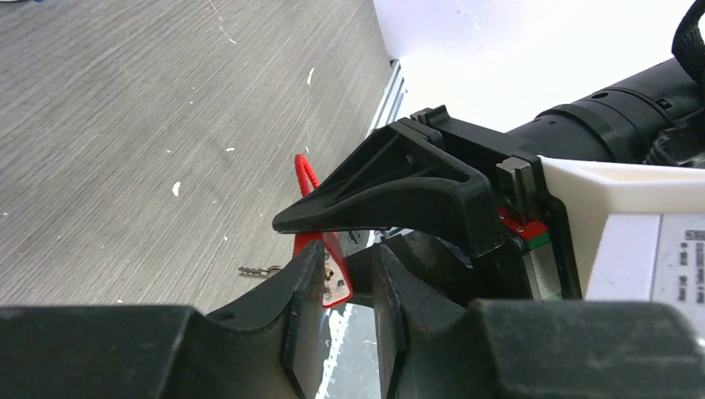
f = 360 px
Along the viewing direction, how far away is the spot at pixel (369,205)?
140 mm
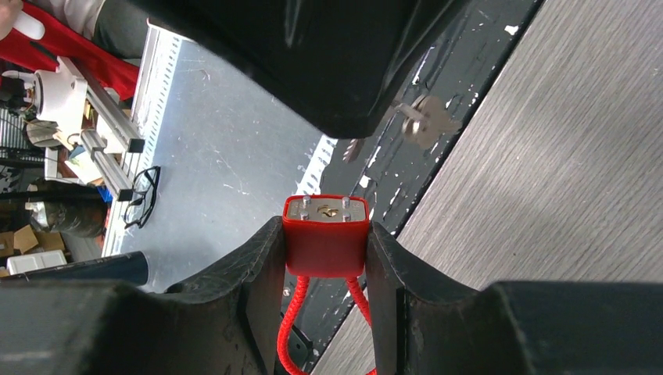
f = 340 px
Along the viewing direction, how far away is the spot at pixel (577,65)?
233 mm
